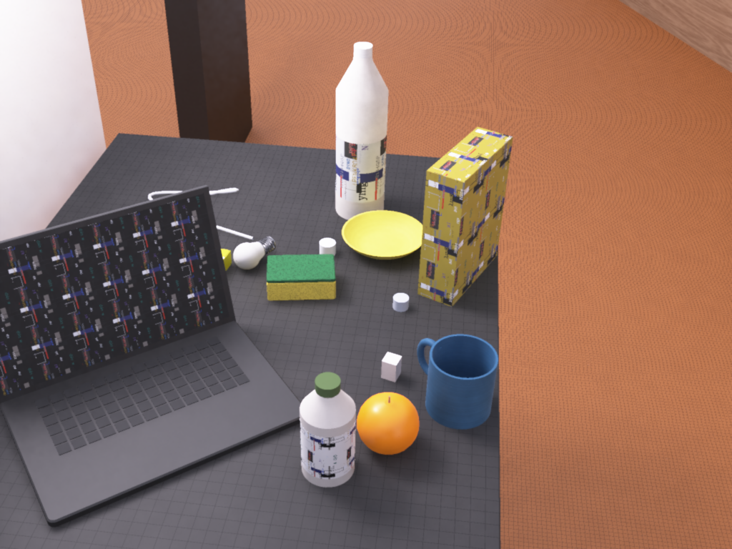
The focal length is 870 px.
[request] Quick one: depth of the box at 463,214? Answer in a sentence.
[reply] The distance between the lens and the box at 463,214 is 1.28m.
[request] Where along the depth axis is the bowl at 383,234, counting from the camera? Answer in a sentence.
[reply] The picture puts the bowl at 383,234 at a depth of 1.52m.
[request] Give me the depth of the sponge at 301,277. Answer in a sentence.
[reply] From the look of it, the sponge at 301,277 is 1.35m from the camera.
